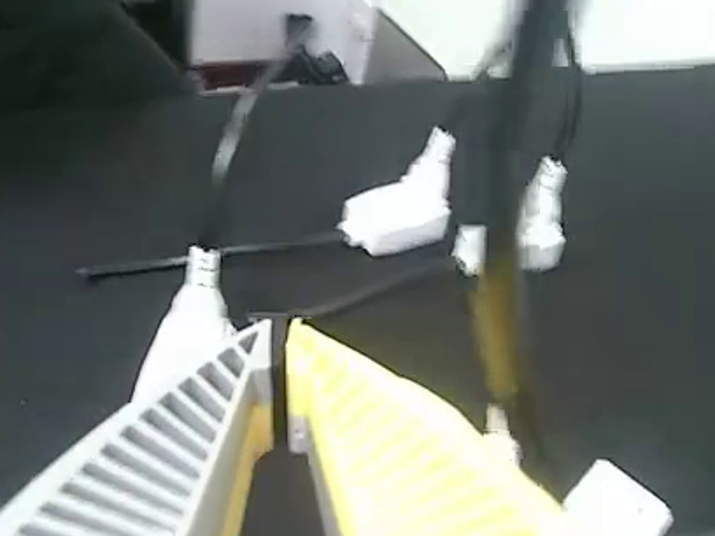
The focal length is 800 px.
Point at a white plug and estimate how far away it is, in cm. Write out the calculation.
Pixel: (400, 216)
Edges: (395, 183), (440, 237)
Size in the image = sqrt((440 - 395)**2 + (237 - 183)**2) = 70 px
True size ~ 3.7 cm
Distance = focal length * true size / size in the image = 800 * 3.7 / 70 = 42.3 cm
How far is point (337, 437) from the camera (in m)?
0.10
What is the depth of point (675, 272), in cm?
41.7
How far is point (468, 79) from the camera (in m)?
0.55
